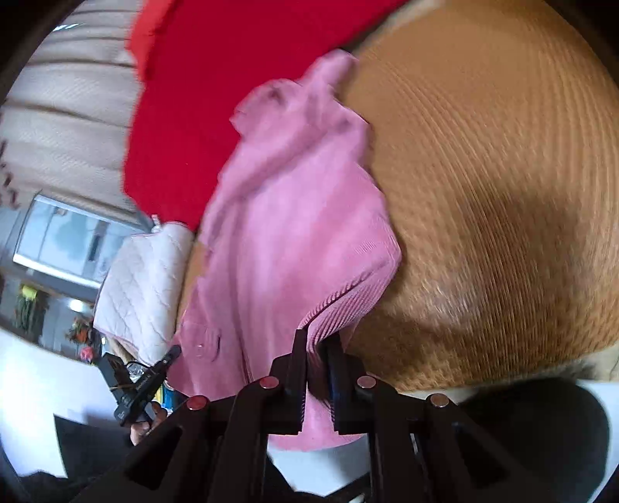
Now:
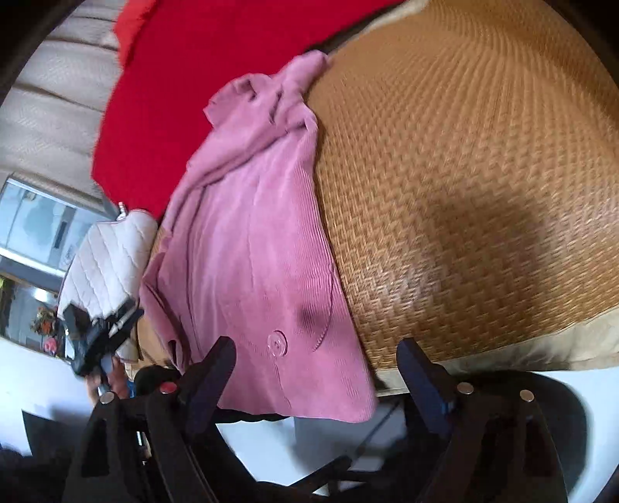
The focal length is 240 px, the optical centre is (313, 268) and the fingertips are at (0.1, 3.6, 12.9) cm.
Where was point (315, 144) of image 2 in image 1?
[366, 140]
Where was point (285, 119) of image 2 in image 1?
[324, 120]
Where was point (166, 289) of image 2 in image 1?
[209, 308]
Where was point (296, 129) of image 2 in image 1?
[339, 128]
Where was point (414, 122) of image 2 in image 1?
[460, 120]
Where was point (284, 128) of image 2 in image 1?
[326, 129]
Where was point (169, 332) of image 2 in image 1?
[217, 354]
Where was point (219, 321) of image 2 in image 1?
[275, 334]
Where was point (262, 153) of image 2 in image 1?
[304, 156]
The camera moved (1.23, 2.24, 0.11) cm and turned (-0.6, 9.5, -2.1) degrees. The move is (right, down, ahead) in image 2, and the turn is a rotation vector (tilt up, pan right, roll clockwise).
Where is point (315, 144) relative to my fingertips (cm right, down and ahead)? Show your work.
Match in image 1: (366, 140)
Lens distortion: too large to triangulate
Depth by eye ~ 18.6 cm
Right of the camera ~ 0.1 cm
Down from the camera ~ -10.7 cm
Offset = (right, down, depth) - fingertips = (0.1, -10.7, 18.6) - (0.1, 3.6, 12.9) = (0.0, -14.3, 5.7) cm
Between the fingers? no
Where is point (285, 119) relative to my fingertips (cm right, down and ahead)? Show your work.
Match in image 1: (324, 120)
Lens distortion: too large to triangulate
Depth by eye ~ 22.0 cm
Right of the camera ~ -3.1 cm
Down from the camera ~ -16.0 cm
Offset = (right, down, depth) - fingertips = (-3.1, -16.0, 22.0) - (0.1, 3.6, 12.9) = (-3.2, -19.6, 9.1) cm
Between the fingers? no
